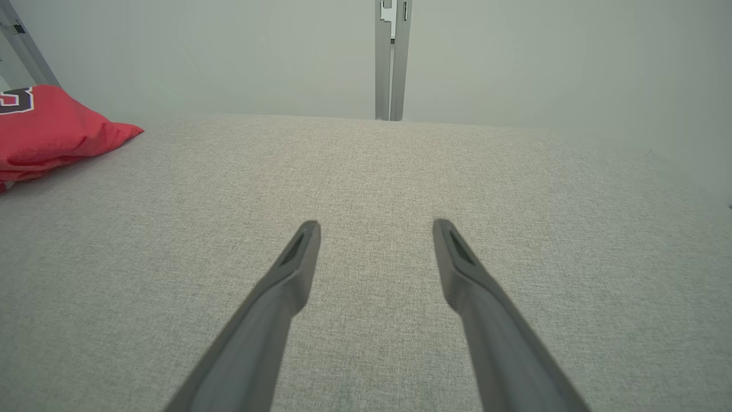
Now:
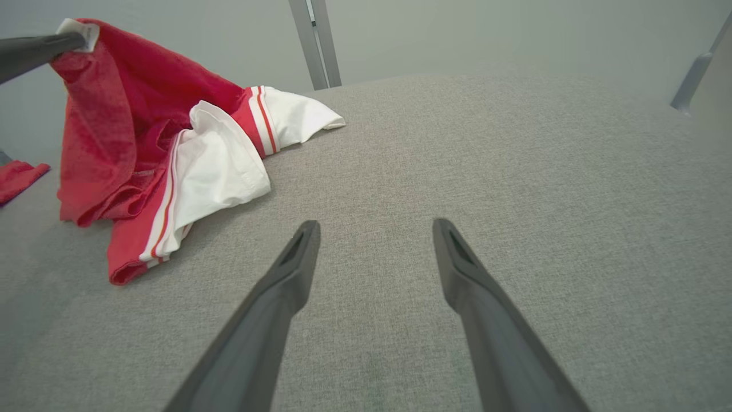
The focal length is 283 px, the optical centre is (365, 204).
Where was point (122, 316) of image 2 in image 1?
[174, 328]
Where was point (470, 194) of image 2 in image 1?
[549, 288]
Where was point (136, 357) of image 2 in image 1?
[183, 380]
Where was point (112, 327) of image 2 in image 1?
[162, 337]
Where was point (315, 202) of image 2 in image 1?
[384, 253]
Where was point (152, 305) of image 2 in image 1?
[207, 324]
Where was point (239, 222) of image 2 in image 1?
hidden
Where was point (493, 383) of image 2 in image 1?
on the gripper
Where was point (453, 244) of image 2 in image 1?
on the gripper
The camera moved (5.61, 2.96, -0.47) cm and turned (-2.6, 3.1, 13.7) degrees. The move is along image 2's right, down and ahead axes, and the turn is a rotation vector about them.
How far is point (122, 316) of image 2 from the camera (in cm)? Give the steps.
Match in image 1: (174, 328)
Lens distortion: too large to triangulate
Depth by eye ≈ 20.4 cm
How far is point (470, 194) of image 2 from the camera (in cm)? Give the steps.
Match in image 1: (549, 288)
Lens distortion: small
Corrected for the turn = (549, 288) rotated by (2.6, -3.1, -13.7) degrees = (539, 230)
Disparity in x = 539 - 470 = 69 px
Pixels from centre = 539 - 365 = 174 px
Depth = (focal length × move right - pixels from centre × move ahead) / disparity = (283 × 5.61 - 174 × (-0.47)) / 69 = (1587.63 - (-81.78)) / 69 = 1669.41 / 69 = 24.2 cm
